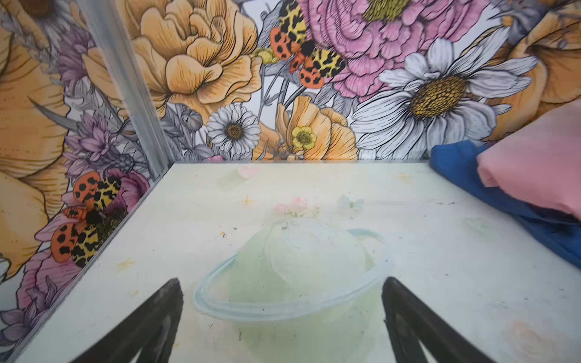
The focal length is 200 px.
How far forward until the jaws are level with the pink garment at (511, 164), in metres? 0.220 m
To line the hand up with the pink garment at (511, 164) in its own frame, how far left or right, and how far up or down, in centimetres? Right: 35.3 cm and down: 3.8 cm
